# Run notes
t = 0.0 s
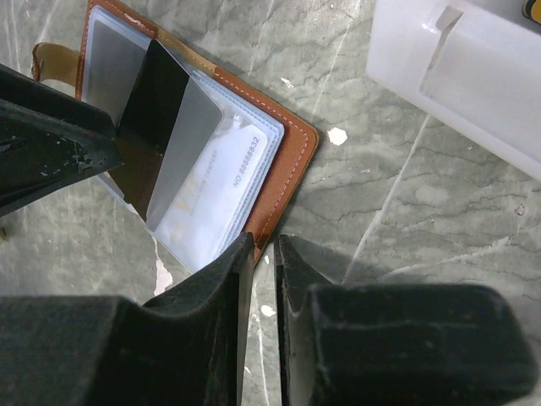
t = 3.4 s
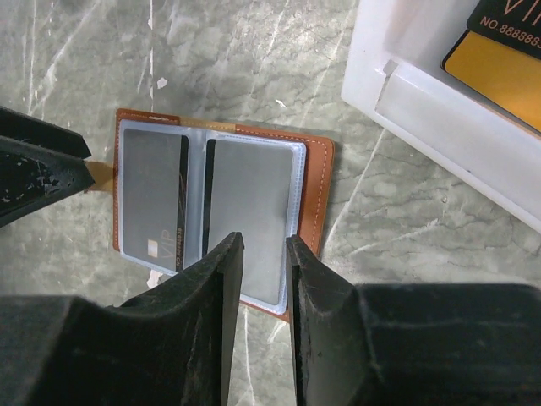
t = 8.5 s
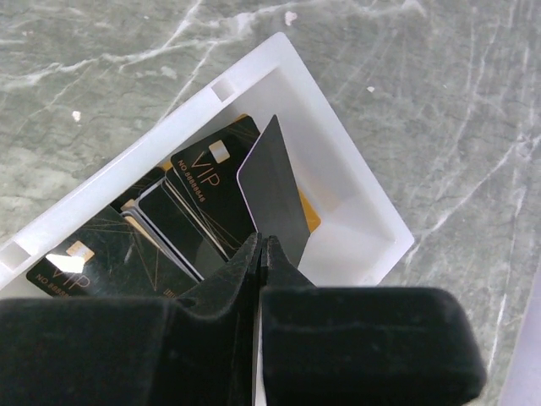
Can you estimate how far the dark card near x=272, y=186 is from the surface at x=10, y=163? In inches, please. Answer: 5.2 inches
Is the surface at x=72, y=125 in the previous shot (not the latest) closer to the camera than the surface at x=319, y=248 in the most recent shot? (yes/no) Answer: no
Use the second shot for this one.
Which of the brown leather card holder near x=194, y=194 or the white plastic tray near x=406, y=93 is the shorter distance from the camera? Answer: the white plastic tray
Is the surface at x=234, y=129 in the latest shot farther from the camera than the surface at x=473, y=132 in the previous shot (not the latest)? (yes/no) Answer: yes
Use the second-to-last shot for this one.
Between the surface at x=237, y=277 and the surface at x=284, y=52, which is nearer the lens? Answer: the surface at x=237, y=277
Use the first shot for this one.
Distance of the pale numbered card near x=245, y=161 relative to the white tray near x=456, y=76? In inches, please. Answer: 3.5 inches
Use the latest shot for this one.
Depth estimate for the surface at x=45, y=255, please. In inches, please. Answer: 4.3 inches
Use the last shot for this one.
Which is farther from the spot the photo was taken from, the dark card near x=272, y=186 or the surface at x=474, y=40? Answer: the surface at x=474, y=40
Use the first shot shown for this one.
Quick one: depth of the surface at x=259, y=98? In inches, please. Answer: 5.4 inches
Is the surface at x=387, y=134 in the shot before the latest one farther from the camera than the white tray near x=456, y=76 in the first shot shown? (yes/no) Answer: yes
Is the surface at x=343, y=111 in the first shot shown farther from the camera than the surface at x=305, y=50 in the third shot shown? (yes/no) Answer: no
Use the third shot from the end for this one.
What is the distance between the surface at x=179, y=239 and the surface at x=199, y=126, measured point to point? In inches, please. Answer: 2.4 inches
